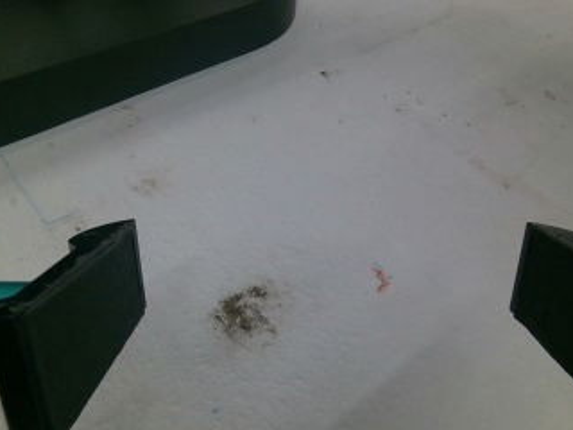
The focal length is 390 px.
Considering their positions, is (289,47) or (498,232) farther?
(289,47)

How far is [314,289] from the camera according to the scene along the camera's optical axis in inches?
5.85

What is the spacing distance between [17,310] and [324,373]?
10.1cm

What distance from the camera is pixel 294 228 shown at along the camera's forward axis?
165mm

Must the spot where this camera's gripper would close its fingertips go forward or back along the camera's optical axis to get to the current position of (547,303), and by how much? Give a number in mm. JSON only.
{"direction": "back", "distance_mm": 28}

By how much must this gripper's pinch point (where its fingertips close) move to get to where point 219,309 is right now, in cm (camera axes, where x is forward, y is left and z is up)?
(2.8, 3.5, -2.8)

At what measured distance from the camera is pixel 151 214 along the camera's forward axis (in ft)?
0.528

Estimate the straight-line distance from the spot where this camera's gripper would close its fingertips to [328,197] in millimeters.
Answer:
66

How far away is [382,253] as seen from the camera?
161mm

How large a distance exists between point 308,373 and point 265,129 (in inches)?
4.75

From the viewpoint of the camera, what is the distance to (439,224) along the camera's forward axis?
0.174 m

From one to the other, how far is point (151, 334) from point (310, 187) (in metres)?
0.092

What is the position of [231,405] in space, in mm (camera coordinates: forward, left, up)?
(122, 17, -60)

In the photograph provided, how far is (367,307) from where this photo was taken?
14.7 centimetres

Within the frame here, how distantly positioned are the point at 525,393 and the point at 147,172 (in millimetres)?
171

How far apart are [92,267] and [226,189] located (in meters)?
0.106

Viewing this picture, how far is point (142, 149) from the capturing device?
18.2cm

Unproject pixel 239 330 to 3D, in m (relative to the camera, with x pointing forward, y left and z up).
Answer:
(0.136, 0.017, -0.041)

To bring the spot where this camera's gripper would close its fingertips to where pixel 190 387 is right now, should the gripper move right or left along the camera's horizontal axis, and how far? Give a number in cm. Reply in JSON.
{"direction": "left", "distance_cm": 4.1}

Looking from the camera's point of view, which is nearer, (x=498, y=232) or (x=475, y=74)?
(x=498, y=232)

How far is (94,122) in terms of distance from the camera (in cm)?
19.0

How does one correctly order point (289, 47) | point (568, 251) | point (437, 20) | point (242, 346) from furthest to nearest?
point (437, 20) > point (289, 47) > point (242, 346) > point (568, 251)

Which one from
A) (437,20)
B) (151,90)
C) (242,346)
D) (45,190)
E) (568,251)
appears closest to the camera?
(568,251)

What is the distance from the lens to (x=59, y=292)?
0.200 feet

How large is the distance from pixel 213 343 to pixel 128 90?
0.458 ft

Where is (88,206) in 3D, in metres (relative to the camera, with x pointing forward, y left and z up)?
(0.160, 0.082, 0.003)

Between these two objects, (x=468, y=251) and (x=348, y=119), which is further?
(x=348, y=119)
